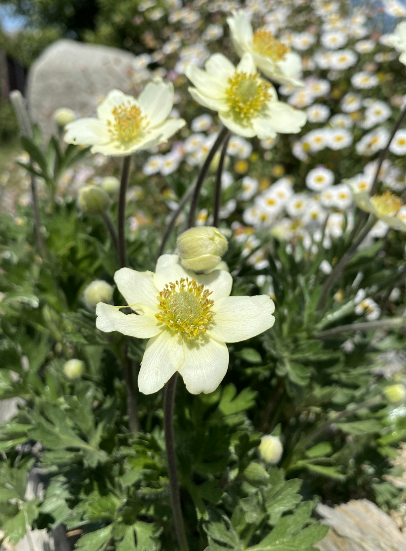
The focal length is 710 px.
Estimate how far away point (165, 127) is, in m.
0.329
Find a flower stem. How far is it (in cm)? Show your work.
Position in the image: (123, 210)
Endpoints: (121, 266), (125, 157)
Apparent size = √((125 − 121)² + (266 − 157)²) = 109 px
True size ≈ 5.0 cm
Depth = focal length × true size ÷ apparent size = 710 × 5.0 ÷ 109 = 32.6 cm
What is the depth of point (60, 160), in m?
0.393
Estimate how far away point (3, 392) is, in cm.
33.5
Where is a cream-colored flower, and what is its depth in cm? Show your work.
Position in the image: (184, 322)
Endpoints: (96, 309), (271, 325)
Apparent size = √((271 − 96)² + (325 − 309)²) = 176 px
True size ≈ 6.4 cm
Depth = focal length × true size ÷ apparent size = 710 × 6.4 ÷ 176 = 25.8 cm
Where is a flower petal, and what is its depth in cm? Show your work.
Position in the image: (160, 361)
Endpoints: (144, 393), (173, 334)
Apparent size = √((173 − 144)² + (393 − 334)²) = 66 px
True size ≈ 2.3 cm
Depth = focal length × true size ÷ apparent size = 710 × 2.3 ÷ 66 = 24.7 cm
